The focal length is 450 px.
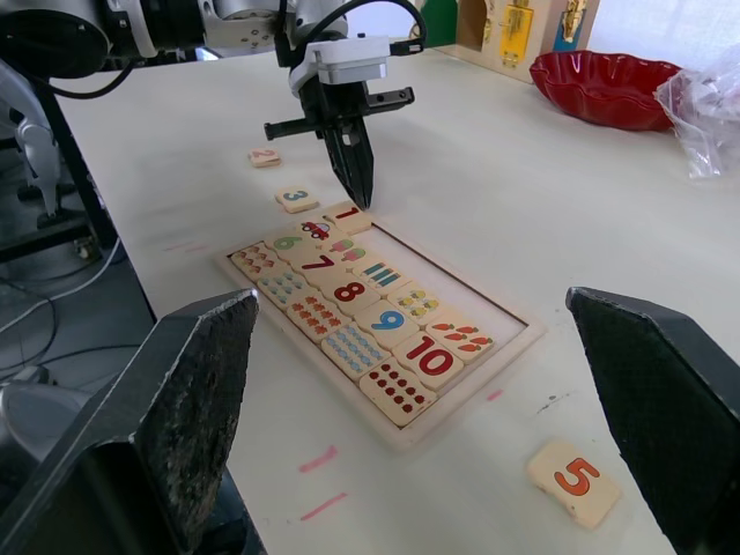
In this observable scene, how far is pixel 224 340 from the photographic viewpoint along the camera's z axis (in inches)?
3.29

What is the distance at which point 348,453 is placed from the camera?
0.697 feet

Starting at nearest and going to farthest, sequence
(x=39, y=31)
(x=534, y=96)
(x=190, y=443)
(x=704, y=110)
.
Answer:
(x=190, y=443) → (x=39, y=31) → (x=704, y=110) → (x=534, y=96)

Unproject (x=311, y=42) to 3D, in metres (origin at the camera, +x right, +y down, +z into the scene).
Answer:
(-0.042, -0.170, 0.324)

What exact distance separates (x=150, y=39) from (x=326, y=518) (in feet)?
1.152

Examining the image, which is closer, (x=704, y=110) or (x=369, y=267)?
(x=369, y=267)

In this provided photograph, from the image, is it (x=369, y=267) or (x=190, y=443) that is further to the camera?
(x=369, y=267)

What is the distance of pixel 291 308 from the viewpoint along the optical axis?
28.3 centimetres

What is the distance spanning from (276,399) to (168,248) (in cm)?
16.9

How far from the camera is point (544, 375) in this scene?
25.1 cm

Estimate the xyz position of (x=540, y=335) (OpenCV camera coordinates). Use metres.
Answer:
(0.104, 0.037, 0.274)

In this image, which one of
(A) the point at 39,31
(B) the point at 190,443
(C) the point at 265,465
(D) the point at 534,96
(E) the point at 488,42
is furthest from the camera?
(E) the point at 488,42

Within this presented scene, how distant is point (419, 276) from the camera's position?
1.029ft

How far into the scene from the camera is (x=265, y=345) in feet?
0.864

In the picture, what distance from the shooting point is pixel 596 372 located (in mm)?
91

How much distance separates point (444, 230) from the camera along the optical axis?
36.0 cm

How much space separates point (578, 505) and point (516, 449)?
3.4 cm

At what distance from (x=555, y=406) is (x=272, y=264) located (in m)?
0.201

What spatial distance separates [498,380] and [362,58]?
8.84 inches

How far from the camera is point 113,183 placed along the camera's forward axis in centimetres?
41.4

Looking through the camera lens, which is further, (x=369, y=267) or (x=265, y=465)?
(x=369, y=267)

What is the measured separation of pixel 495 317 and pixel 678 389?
0.221m

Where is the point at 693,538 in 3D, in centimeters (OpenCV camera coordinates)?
(4.7, 3.8, 6.5)
